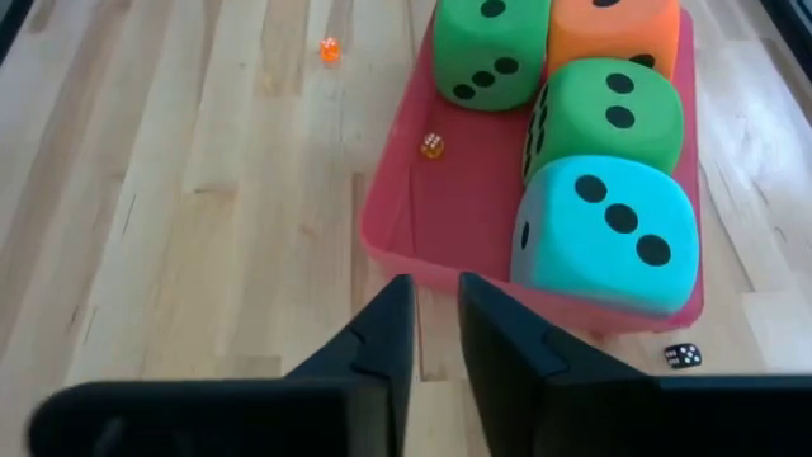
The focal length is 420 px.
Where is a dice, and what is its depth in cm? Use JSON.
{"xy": [489, 31], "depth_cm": 27.2}
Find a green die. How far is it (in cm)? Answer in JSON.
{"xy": [607, 113], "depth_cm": 24.2}
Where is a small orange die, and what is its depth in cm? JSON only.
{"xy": [433, 146], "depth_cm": 31.7}
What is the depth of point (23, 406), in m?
0.249
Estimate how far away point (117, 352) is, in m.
0.263
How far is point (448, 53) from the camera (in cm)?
29.2
